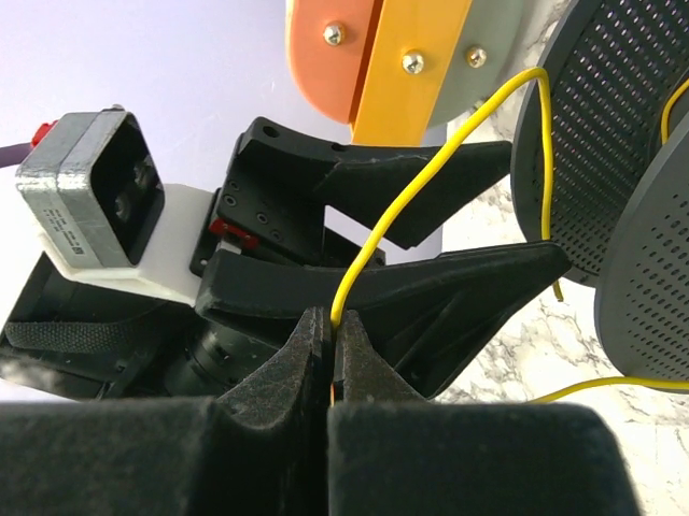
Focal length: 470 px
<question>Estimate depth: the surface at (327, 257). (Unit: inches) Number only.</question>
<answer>8.3</answer>
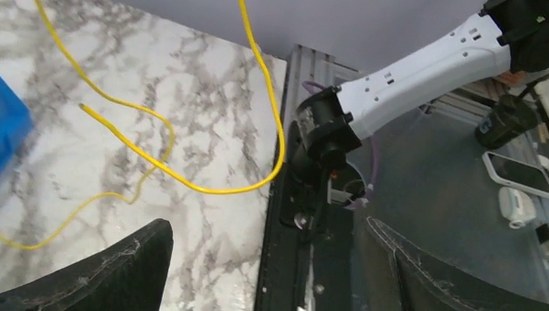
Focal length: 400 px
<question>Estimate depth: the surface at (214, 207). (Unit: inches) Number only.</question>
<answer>21.1</answer>
